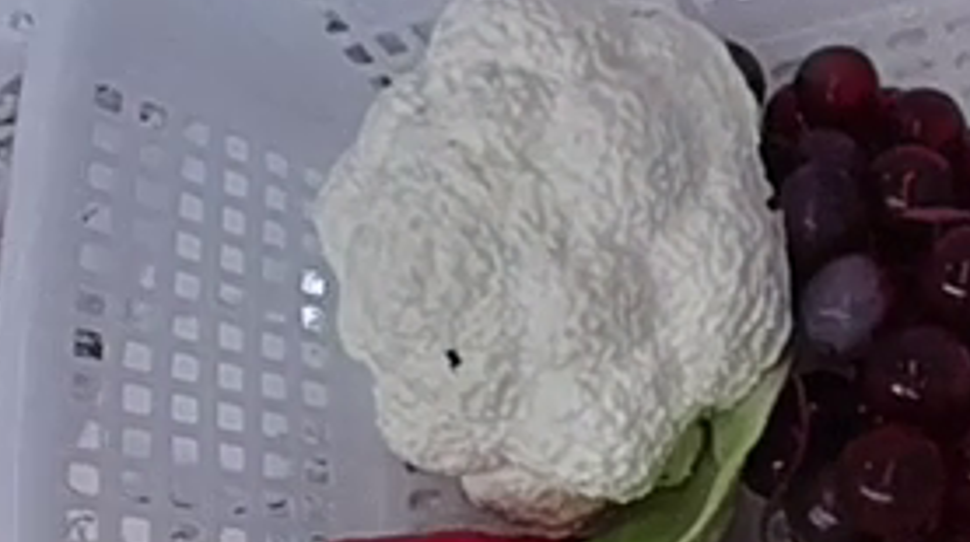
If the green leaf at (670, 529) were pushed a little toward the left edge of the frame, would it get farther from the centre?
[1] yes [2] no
2
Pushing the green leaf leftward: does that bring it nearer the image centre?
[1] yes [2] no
1
